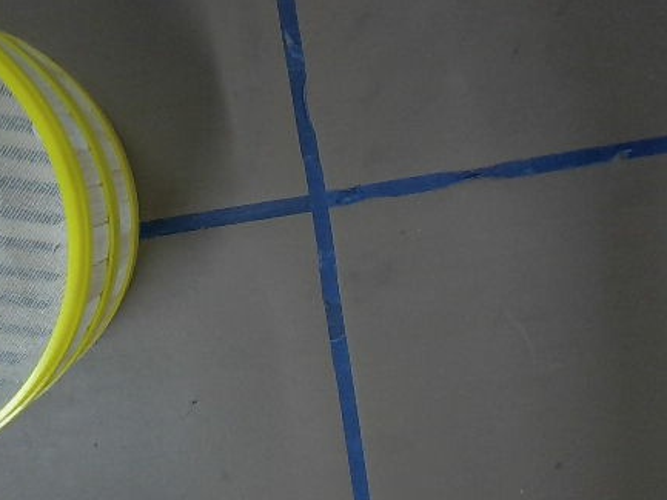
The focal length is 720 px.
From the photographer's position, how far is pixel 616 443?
17.96 inches

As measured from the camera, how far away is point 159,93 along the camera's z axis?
40.6cm

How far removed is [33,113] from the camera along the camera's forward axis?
0.283m

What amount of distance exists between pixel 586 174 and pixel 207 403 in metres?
0.262

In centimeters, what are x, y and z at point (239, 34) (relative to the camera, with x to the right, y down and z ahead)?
(-5.3, -12.1, 40.6)

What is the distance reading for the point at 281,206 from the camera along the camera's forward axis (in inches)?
16.51

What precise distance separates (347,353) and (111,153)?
0.591 feet

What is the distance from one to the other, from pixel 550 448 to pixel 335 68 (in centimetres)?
26.7

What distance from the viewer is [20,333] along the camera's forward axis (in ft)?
1.084

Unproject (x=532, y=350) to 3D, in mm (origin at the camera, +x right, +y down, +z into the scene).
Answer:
(120, 61, 442)

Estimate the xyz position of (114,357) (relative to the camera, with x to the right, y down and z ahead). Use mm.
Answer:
(-132, 65, 423)

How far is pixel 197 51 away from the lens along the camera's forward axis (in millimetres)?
405

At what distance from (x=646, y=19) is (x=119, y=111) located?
0.989ft

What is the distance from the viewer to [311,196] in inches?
16.52

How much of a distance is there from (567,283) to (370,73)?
170mm

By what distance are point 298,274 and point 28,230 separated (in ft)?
0.522

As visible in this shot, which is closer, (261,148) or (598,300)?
(261,148)

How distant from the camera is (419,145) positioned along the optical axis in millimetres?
419

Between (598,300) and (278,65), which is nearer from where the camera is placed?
(278,65)

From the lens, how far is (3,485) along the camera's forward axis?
0.428 metres

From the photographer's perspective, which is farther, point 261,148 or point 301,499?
point 301,499
